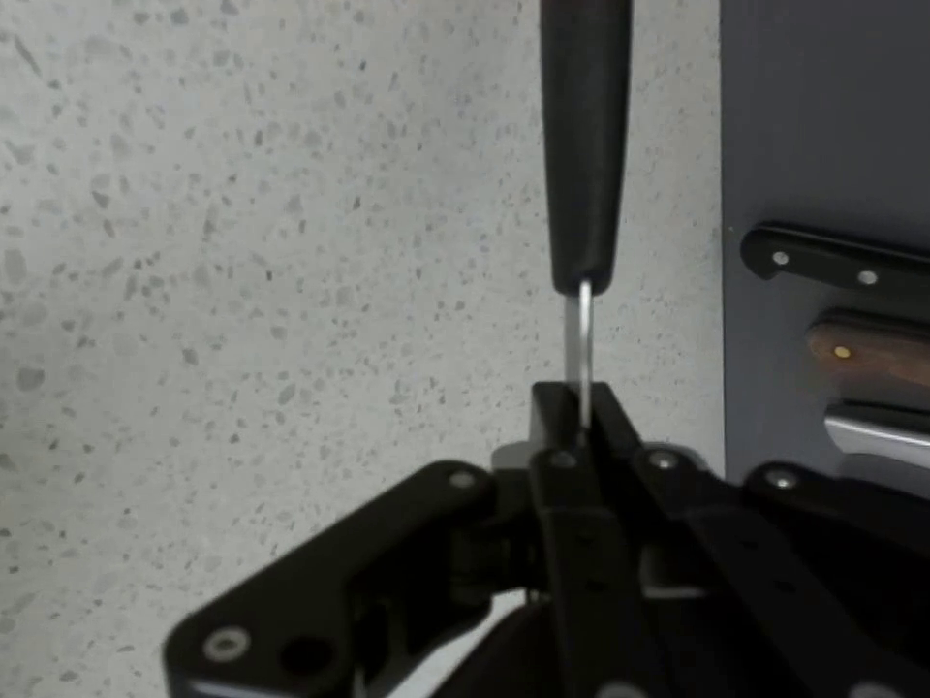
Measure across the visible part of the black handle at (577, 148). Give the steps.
Actual size ≈ 1.6 cm
Opposite edges: (544, 148), (625, 148)
Size in the image = 625 - 544 = 81 px
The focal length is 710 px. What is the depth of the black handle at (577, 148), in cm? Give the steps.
Distance = focal length * actual size / size in the image = 710 * 1.6 / 81 = 14.0 cm
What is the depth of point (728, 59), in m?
0.302
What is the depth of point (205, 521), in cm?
16.8
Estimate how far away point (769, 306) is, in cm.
36.7
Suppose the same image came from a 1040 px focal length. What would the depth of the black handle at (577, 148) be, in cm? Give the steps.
Distance = focal length * actual size / size in the image = 1040 * 1.6 / 81 = 20.5 cm
